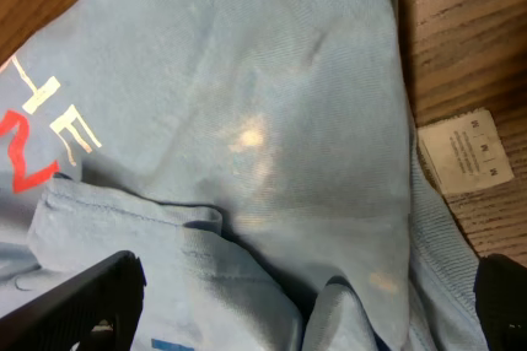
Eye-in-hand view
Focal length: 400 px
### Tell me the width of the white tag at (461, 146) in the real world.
~2.3 cm

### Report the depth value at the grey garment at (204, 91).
~15.7 cm

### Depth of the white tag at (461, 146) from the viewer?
~13.3 cm

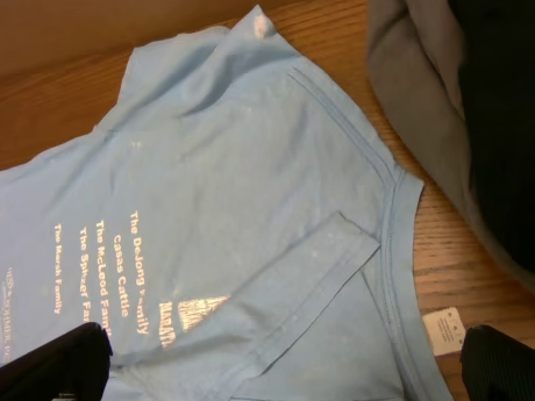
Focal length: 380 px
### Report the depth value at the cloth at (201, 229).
~32.5 cm

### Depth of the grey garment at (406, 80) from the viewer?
~25.3 cm

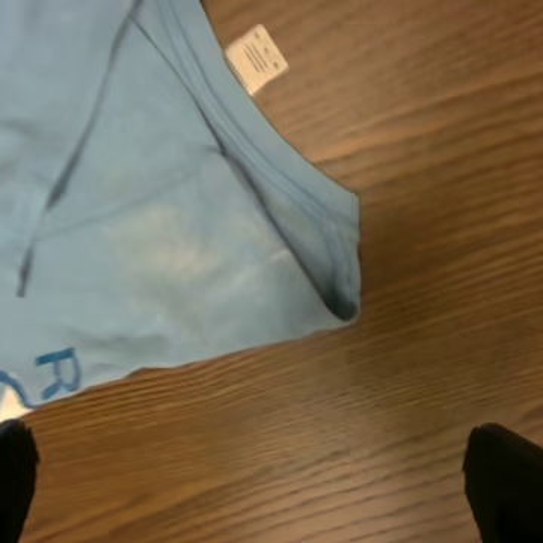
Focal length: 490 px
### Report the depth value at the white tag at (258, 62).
~24.4 cm

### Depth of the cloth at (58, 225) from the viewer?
~27.9 cm

